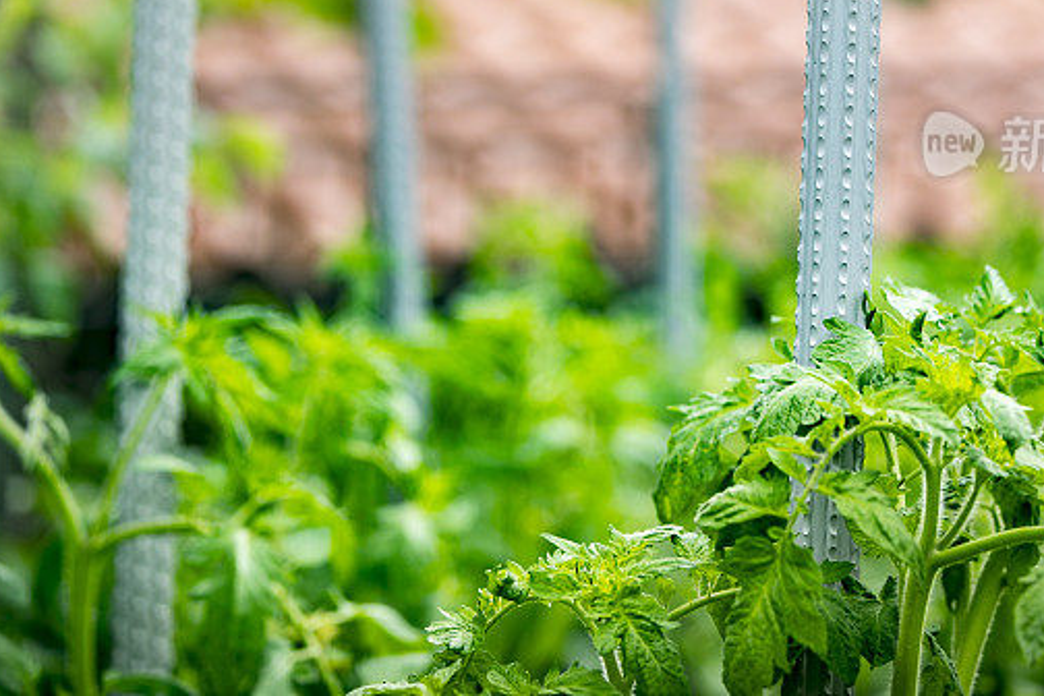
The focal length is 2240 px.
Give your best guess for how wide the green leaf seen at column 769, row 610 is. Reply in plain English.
Something like 34 mm.

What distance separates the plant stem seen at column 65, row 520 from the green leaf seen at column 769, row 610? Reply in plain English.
Best guess: 351 mm.

